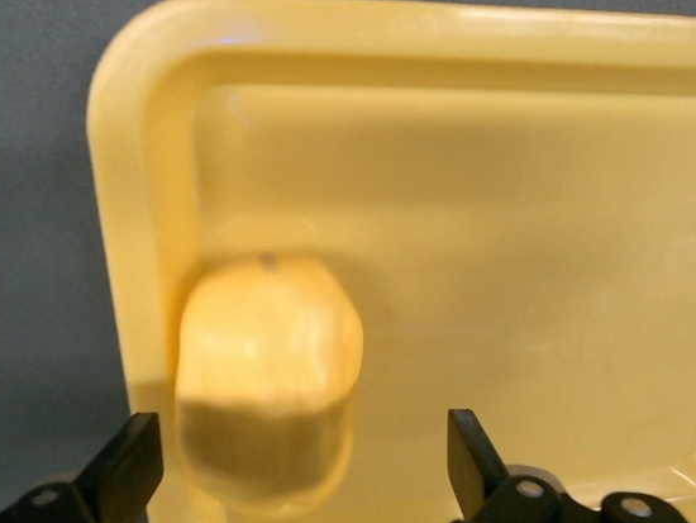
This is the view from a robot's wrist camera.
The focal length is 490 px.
Is the spot at (668, 182) or the yellow-tan potato seen at (267, 372) the nearer one? Answer: the yellow-tan potato seen at (267, 372)
Range to the spot at (155, 399), in centimetres? Answer: approximately 16.9 cm
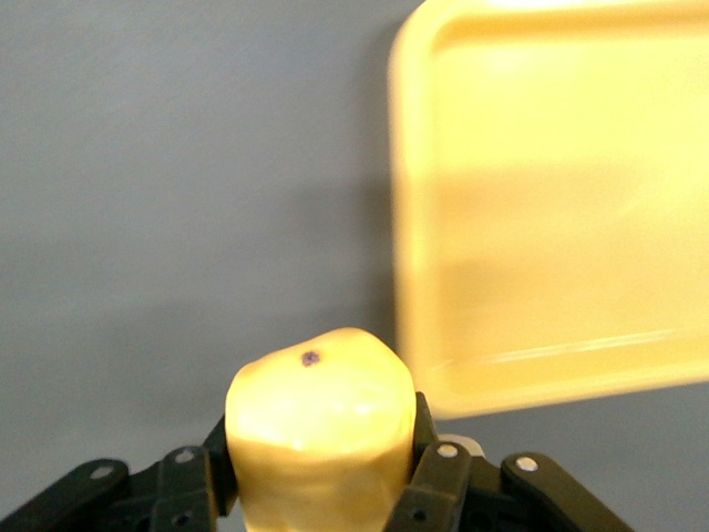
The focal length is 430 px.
Is the potato seen at (320, 427) or the tray seen at (415, 277) the nearer one? Answer: the potato
Range to the spot at (311, 47), in centimetres? Answer: approximately 24.3 cm
